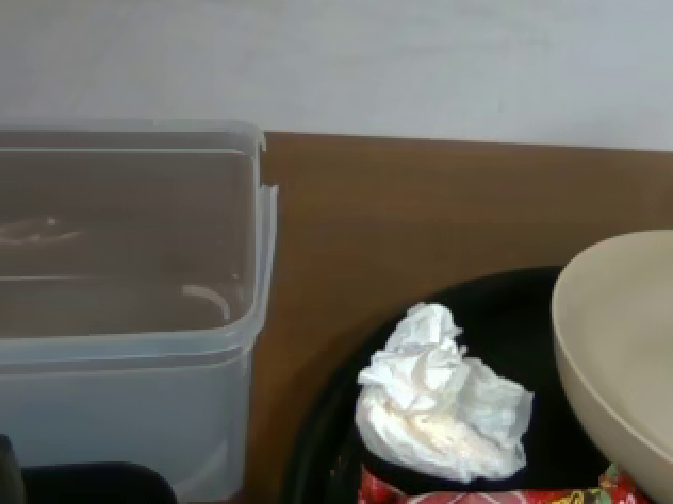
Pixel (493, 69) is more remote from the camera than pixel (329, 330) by 0.199 meters.
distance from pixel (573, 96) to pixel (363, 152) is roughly 0.197 meters
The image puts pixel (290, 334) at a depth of 0.393 meters.
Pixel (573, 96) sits 0.606 meters from the camera.
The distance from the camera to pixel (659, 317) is 0.389 meters.
